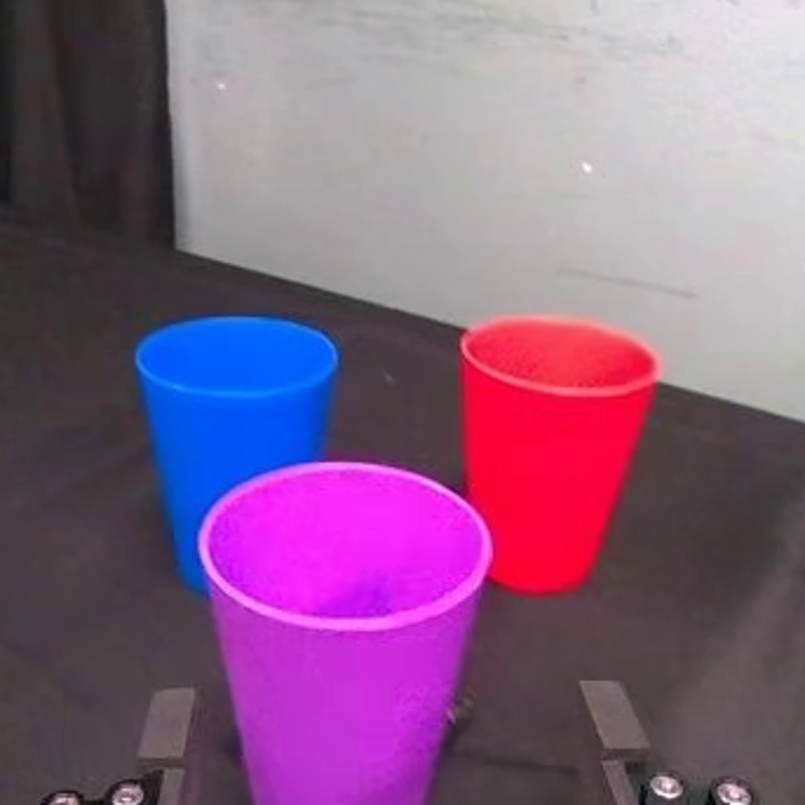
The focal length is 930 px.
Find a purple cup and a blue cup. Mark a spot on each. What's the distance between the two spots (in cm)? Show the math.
Purple cup: pixel (343, 564), depth ≈ 24.3 cm
Blue cup: pixel (203, 369), depth ≈ 32.3 cm
Gap in the image plane ≈ 7.4 cm
Depth gap = 32.3 - 24.3 = 8.0 cm
Distance = sqrt(gap in the image plane^2 + depth gap^2) = sqrt(7.4^2 + 8.0^2) = 10.9 cm
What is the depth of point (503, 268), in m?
0.837
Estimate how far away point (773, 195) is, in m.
0.685
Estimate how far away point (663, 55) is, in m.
0.695
